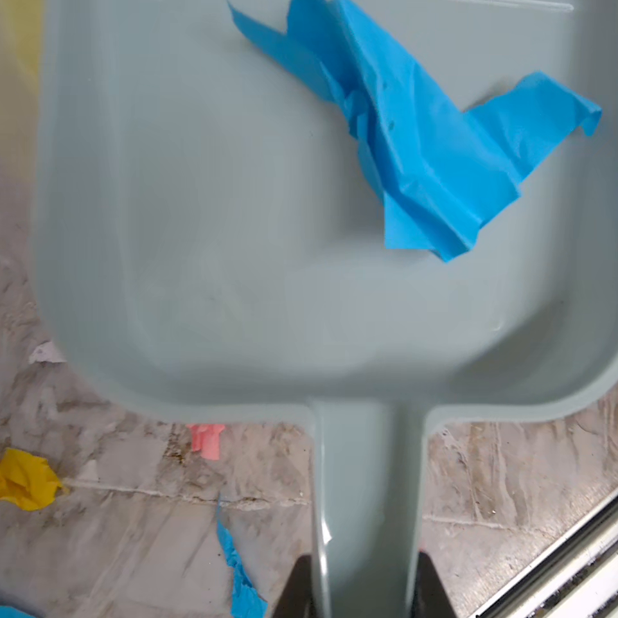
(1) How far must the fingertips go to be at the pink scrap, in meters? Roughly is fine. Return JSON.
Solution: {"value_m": 0.33}
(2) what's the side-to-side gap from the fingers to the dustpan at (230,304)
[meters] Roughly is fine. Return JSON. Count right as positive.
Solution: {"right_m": -0.03}
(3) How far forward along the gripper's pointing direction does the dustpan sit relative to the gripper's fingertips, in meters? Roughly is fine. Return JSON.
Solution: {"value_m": 0.03}
